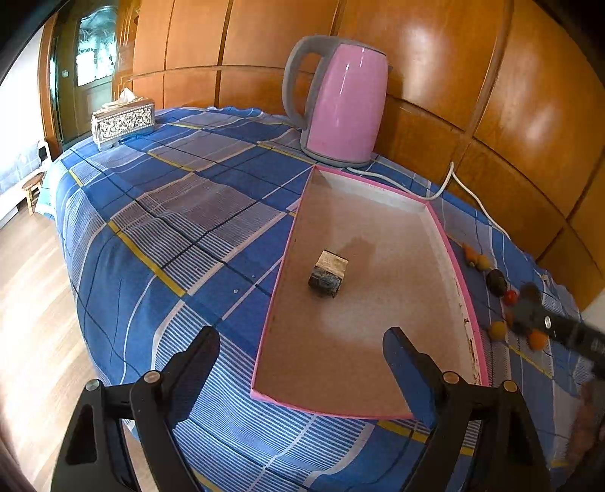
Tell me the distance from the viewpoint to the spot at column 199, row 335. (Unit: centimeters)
9.2 cm
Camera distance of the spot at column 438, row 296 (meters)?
0.214 m
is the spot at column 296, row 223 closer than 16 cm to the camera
No
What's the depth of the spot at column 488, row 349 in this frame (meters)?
0.187 m
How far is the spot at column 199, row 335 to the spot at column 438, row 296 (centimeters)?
22.6 cm
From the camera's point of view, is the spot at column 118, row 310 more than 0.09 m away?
Yes
